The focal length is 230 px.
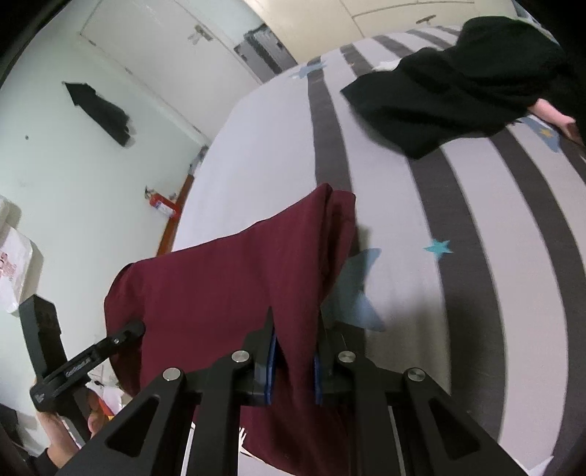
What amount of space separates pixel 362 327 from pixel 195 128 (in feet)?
7.47

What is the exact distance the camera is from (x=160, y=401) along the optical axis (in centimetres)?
5.2

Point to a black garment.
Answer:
[451,88]

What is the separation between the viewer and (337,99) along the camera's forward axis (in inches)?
11.38

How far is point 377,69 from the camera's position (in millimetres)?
273

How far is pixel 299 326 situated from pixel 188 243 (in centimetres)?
29.5

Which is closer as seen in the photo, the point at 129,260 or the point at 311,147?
the point at 311,147

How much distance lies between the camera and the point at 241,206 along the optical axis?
0.29 meters

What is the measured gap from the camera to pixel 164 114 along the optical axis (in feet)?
5.03

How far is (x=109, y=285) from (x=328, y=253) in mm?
1532

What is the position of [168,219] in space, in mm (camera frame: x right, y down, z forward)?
(-963, -284, 1560)

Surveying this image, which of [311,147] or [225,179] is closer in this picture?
[311,147]

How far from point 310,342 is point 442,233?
0.403 feet

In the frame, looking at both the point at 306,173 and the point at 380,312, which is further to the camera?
the point at 306,173

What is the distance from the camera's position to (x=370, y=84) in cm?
19.3

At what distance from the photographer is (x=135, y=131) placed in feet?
4.28

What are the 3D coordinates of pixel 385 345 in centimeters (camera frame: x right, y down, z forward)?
(6.1, 5.9, 13.2)

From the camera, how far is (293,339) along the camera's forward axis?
100 millimetres
